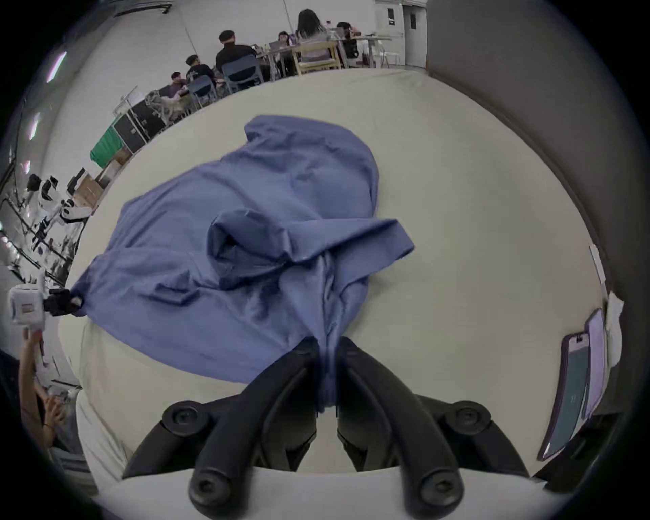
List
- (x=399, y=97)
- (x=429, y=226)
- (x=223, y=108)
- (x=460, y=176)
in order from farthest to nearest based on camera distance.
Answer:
(x=223, y=108), (x=399, y=97), (x=460, y=176), (x=429, y=226)

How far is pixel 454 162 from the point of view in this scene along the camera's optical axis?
0.736 ft

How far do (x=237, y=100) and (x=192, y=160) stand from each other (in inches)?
23.39

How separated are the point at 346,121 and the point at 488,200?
0.957 ft

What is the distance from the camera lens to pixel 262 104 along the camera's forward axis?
1.591 ft

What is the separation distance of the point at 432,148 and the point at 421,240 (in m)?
0.19

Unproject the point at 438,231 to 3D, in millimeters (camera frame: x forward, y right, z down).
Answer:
(177, 118, -30)

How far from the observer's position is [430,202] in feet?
0.64

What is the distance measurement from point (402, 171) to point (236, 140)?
368mm

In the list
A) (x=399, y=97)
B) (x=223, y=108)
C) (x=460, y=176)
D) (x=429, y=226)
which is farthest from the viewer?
(x=223, y=108)

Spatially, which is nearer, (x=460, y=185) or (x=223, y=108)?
(x=460, y=185)

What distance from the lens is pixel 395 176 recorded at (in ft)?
0.72

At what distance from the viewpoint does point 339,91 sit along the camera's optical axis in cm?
43.3

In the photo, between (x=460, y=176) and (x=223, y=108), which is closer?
(x=460, y=176)

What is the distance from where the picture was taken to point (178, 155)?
428 mm

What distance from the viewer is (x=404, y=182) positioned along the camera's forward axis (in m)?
0.21

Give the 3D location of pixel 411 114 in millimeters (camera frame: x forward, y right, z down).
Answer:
(313, 189, -318)

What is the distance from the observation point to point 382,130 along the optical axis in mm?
283

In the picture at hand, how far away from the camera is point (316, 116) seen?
0.35m

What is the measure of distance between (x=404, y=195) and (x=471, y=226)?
86 millimetres

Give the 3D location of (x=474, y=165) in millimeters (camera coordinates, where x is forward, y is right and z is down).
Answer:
(218, 235, -149)

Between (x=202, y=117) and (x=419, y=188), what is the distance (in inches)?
39.62
